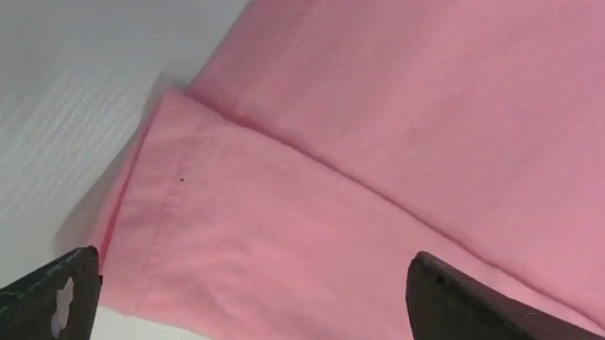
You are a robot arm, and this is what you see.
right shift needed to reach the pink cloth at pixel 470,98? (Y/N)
Y
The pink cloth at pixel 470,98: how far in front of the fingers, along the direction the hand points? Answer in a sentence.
Counting only the direction the gripper points, the pink cloth at pixel 470,98 is ahead of the jaw tips by 10.1 centimetres.
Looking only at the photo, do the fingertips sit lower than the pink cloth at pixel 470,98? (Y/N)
Y.
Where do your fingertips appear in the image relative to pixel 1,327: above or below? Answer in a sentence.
In the image, the fingertips are above pixel 1,327.
